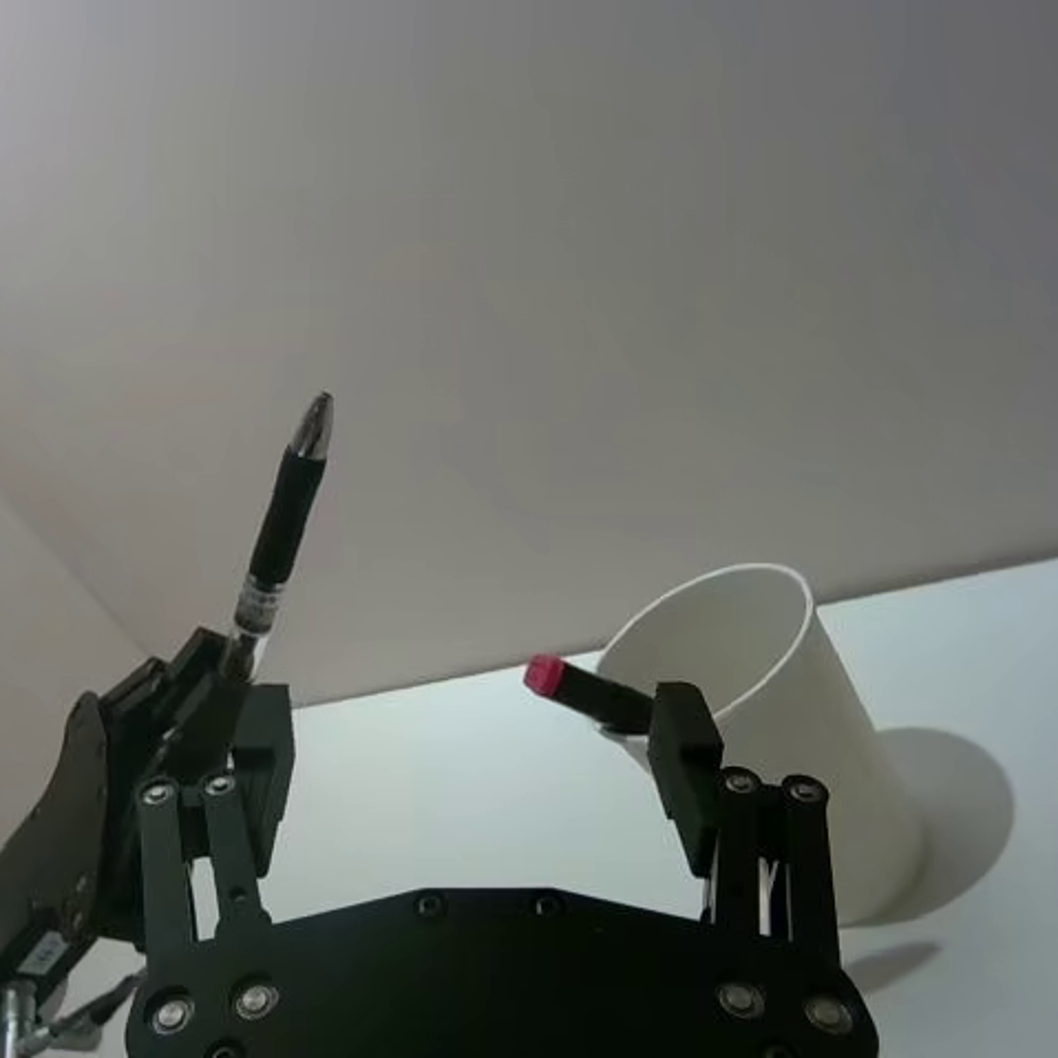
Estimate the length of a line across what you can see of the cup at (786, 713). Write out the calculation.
True size ≈ 13.1 cm
Edge pixels: (669, 592), (923, 854)
Size in the image = sqrt((923 - 669)^2 + (854 - 592)^2) = 365 px
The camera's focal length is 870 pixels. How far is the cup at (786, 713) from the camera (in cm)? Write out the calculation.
Depth = focal length * true size / size in the image = 870 * 13.1 / 365 = 31.2 cm
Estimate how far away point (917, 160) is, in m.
0.327
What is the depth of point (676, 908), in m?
0.370
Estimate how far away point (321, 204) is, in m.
0.482
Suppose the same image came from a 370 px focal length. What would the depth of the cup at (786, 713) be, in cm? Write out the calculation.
Depth = focal length * true size / size in the image = 370 * 13.1 / 365 = 13.3 cm
